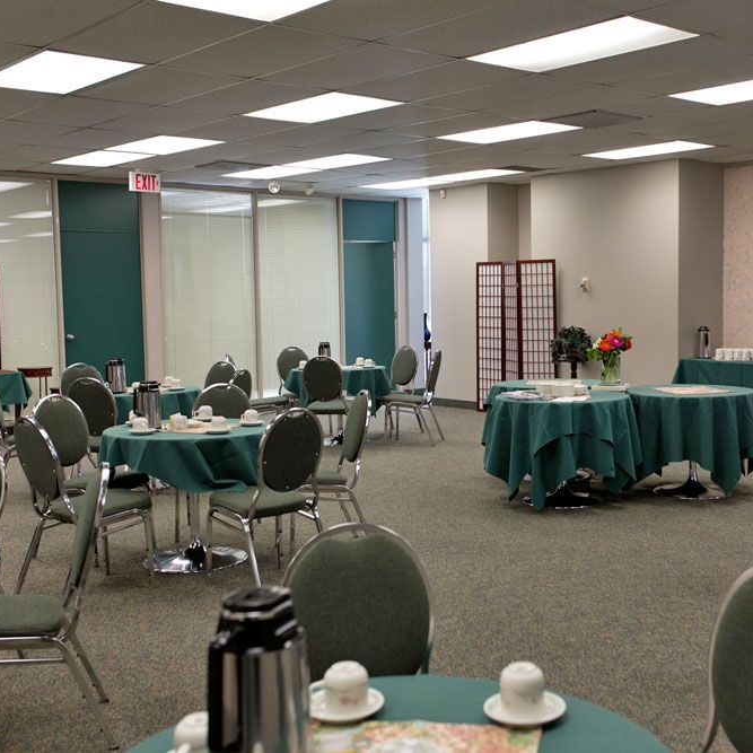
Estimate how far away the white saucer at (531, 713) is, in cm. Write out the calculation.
Opposite edges: (483, 711), (567, 707)
Actual size ≈ 15.8 cm
Size in pixels = √((567 - 483)² + (711 - 707)²) = 84 px
Focal length ≈ 960 px
Depth = focal length · actual size / size in pixels = 960 · 15.8 / 84 = 180.6 cm
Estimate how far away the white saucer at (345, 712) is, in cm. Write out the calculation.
Opposite edges: (309, 705), (384, 704)
Actual size ≈ 14.2 cm
Size in pixels = √((384 - 309)² + (705 - 704)²) = 75 px
Depth = focal length · actual size / size in pixels = 960 · 14.2 / 75 = 181.8 cm
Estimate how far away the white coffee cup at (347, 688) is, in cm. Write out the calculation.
Opposite edges: (345, 660), (345, 710)
Actual size ≈ 9.5 cm
Size in pixels = 710 - 660 = 50 px
Depth = focal length · actual size / size in pixels = 960 · 9.5 / 50 = 182.4 cm
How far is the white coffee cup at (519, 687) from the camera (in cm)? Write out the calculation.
Opposite edges: (520, 660), (520, 713)
Actual size ≈ 10.0 cm
Size in pixels = 713 - 660 = 53 px
Depth = focal length · actual size / size in pixels = 960 · 10.0 / 53 = 181.1 cm
